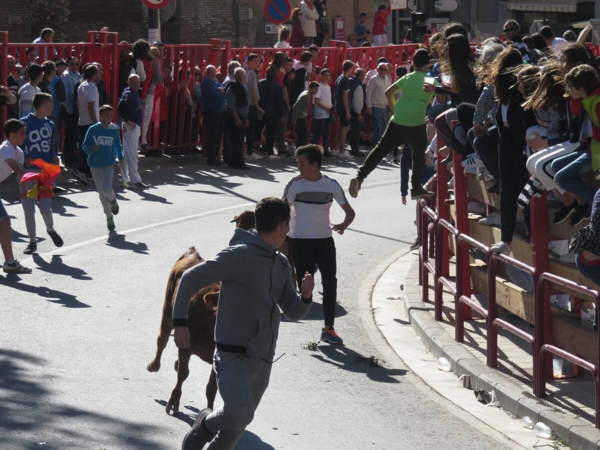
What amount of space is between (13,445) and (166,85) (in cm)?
1393

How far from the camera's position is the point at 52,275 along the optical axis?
35.8 feet

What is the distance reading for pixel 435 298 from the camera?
9.72m

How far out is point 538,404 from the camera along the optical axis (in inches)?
276

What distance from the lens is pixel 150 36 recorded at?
65.6 feet

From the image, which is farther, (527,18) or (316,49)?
(527,18)

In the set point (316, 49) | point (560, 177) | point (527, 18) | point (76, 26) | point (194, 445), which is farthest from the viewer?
point (527, 18)

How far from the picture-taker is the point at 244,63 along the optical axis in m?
21.5

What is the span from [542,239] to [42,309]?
4.76 m

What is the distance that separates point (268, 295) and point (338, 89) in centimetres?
1675

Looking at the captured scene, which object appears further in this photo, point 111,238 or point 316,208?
point 111,238

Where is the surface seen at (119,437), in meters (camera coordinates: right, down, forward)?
(-1.11, 1.31, 6.26)

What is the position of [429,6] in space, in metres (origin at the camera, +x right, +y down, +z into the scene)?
(2.54, -4.27, 19.89)

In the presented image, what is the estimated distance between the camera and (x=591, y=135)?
21.6ft

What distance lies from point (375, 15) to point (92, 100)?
60.2ft

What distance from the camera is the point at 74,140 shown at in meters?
17.1

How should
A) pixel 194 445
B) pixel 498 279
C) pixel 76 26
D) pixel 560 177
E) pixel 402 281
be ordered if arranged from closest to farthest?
pixel 194 445
pixel 560 177
pixel 498 279
pixel 402 281
pixel 76 26

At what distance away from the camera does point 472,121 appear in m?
8.77

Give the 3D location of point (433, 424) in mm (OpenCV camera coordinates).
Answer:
(910, 1364, 6941)

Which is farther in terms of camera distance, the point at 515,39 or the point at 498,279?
the point at 515,39

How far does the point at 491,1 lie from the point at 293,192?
13.9m

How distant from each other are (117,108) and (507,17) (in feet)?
101

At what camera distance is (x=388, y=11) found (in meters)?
34.2
